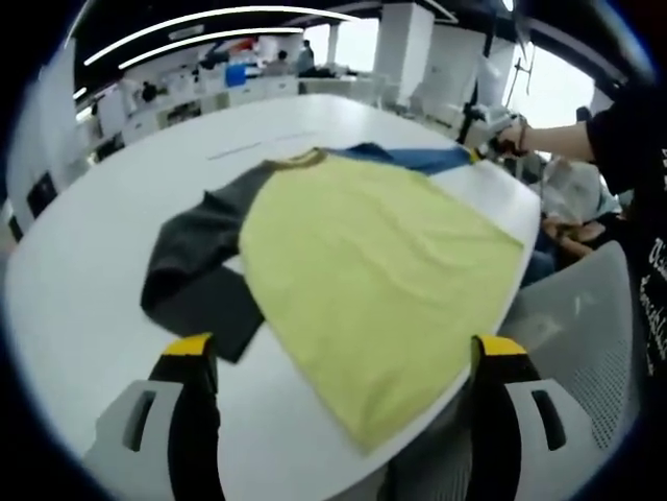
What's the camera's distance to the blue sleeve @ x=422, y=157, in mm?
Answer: roughly 471mm
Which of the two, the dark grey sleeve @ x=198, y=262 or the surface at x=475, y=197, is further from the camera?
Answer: the surface at x=475, y=197
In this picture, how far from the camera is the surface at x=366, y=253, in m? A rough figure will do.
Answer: roughly 0.25m
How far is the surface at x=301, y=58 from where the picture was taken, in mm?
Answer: roughly 3328mm
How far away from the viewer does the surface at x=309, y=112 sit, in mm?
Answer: roughly 697mm
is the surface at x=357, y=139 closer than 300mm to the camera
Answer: no
